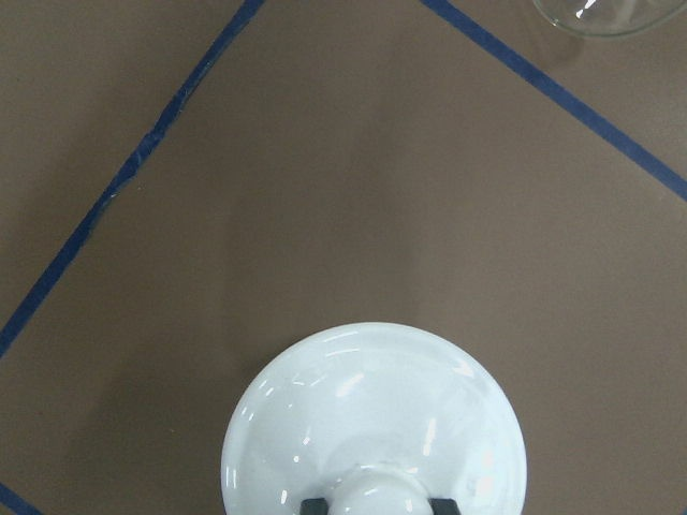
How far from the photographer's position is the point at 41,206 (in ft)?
0.976

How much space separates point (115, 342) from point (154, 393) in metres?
0.038

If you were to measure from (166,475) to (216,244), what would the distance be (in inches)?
5.65

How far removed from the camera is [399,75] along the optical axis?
0.295m

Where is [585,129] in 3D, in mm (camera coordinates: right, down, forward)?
(143, -77, 295)

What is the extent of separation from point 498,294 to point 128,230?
0.736 feet

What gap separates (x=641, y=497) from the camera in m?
0.301

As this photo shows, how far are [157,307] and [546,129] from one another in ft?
0.836

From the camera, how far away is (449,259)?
297 millimetres

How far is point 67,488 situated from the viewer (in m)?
0.301

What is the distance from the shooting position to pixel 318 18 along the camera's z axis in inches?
11.64

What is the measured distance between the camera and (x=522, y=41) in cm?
29.5

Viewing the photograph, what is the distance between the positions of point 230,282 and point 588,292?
0.702 feet

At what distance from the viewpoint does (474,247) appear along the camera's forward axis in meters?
0.297

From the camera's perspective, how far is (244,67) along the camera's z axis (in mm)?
296

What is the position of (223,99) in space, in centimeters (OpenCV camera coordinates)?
(-7.1, -9.6, 29.6)

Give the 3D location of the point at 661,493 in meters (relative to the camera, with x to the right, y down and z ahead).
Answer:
(0.193, 0.142, 0.300)

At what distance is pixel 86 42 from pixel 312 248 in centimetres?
18.3
